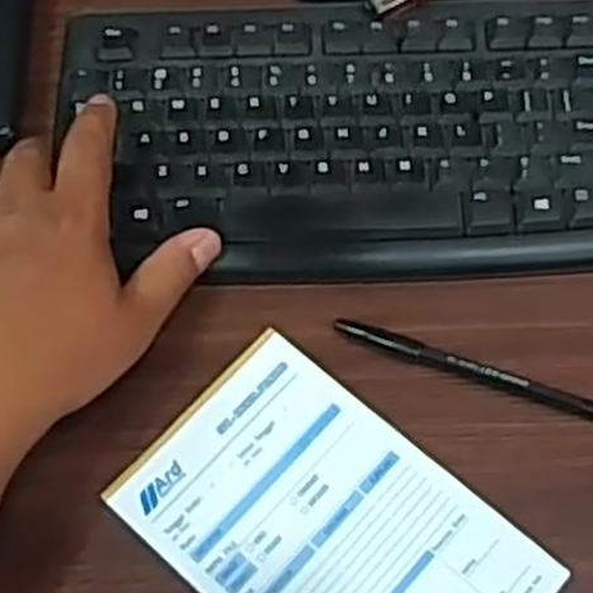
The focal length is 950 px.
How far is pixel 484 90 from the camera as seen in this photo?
1.547 ft

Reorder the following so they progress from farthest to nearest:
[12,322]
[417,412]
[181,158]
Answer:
[181,158]
[417,412]
[12,322]

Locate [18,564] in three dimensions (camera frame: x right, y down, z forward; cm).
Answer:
(-11.6, 11.2, 39.2)

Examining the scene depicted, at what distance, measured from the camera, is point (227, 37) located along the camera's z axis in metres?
0.493

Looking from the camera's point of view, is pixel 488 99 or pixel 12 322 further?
pixel 488 99

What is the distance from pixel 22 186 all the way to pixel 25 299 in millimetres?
67

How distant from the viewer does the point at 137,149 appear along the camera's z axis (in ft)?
1.528

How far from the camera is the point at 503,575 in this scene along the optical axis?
0.374 meters

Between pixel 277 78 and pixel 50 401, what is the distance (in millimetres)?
205

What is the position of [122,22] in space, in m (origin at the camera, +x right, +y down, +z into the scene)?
(-0.089, -0.139, 0.504)

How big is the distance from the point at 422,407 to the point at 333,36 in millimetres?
200

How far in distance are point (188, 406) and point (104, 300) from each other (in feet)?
0.212

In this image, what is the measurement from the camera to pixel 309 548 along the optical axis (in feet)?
1.264

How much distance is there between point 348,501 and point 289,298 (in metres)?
0.100

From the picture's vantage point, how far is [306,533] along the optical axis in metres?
0.389

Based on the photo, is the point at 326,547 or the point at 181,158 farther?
the point at 181,158

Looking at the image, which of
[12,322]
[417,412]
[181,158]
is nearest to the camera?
[12,322]

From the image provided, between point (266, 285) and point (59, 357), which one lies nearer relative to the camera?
point (59, 357)

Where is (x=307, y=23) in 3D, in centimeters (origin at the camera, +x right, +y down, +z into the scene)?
(0.6, -13.8, 49.6)

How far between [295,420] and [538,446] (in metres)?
0.105

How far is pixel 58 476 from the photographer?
0.408 metres

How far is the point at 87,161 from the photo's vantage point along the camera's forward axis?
42.0 centimetres

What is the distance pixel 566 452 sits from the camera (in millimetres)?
397
